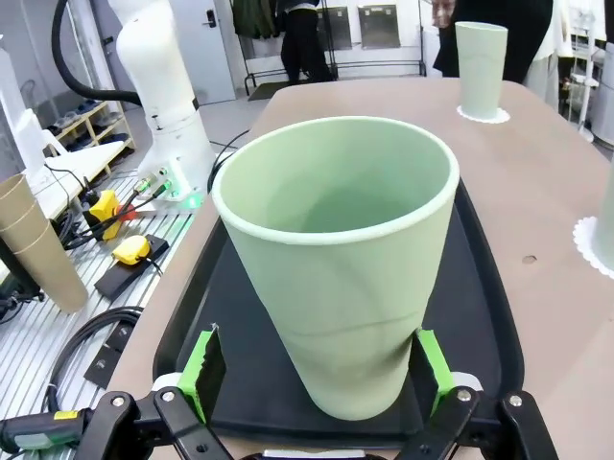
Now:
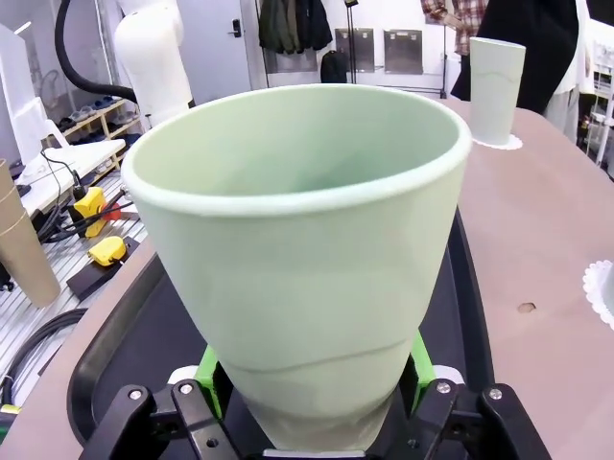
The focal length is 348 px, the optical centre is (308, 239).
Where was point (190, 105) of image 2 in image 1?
[193, 103]
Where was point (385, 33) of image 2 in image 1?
[359, 9]
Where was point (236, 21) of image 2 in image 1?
[210, 11]
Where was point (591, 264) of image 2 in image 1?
[579, 220]
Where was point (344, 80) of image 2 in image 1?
[324, 60]
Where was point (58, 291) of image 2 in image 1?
[86, 295]
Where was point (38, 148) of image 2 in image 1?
[41, 158]
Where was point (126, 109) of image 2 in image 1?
[109, 110]
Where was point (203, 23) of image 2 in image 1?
[177, 16]
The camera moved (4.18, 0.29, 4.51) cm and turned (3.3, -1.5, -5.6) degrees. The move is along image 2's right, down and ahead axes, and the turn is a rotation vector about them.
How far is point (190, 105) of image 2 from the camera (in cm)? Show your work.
In image 1: (193, 103)
Lens distortion: too large to triangulate
Estimated depth: about 62.3 cm
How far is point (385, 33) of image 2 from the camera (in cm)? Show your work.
In image 1: (359, 9)
Lens distortion: too large to triangulate
Estimated depth: about 324.0 cm
